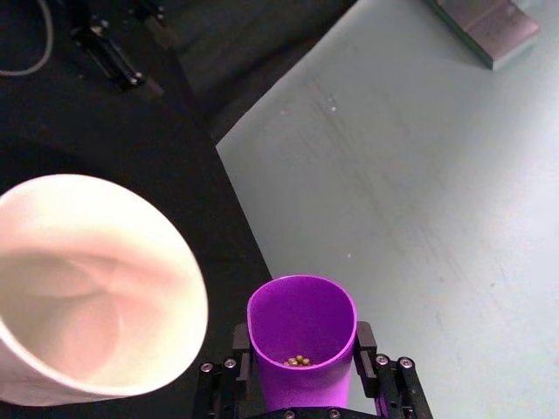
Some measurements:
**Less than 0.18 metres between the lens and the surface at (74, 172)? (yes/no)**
No.

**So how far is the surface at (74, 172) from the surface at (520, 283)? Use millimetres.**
About 687 millimetres, straight-line.

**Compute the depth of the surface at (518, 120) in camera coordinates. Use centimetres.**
It's about 63.2 centimetres away.

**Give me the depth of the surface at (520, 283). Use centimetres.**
That's 59.2 centimetres.

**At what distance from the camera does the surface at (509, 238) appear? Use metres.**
The surface at (509, 238) sits about 0.610 metres away.

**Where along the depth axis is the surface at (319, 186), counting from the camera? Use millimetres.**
807 millimetres.

